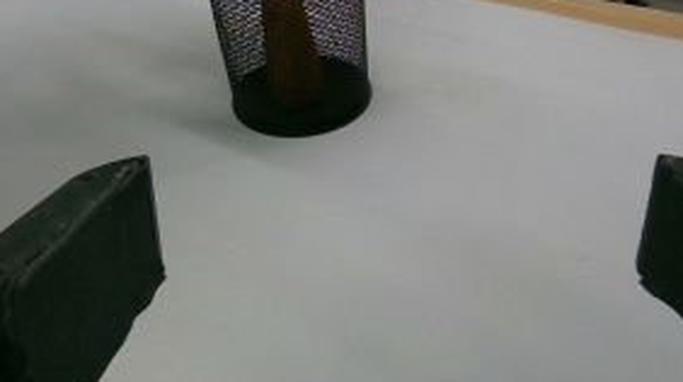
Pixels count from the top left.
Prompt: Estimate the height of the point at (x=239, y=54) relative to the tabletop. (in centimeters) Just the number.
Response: 4.5

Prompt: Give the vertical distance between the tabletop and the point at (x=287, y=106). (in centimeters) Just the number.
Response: 1.7

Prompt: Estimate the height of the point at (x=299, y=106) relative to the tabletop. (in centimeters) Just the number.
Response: 1.7

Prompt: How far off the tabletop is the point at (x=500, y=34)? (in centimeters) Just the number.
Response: 0.0

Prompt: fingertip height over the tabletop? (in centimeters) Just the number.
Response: 9.6

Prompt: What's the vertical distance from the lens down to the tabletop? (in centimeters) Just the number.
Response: 17.0

